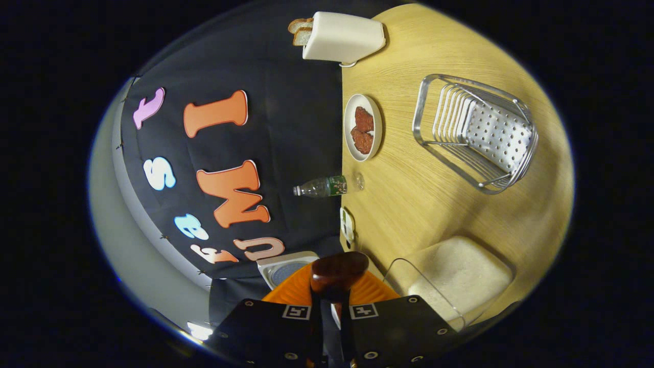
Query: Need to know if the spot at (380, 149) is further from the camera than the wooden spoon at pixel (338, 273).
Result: Yep.
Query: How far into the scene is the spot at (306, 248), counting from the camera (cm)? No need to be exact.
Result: 99 cm.
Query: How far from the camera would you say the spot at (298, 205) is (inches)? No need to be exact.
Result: 32 in.
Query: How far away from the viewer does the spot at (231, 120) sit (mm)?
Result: 532 mm.
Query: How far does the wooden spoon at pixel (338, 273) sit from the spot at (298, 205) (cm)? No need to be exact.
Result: 74 cm.
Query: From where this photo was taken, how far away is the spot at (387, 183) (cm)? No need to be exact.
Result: 40 cm.
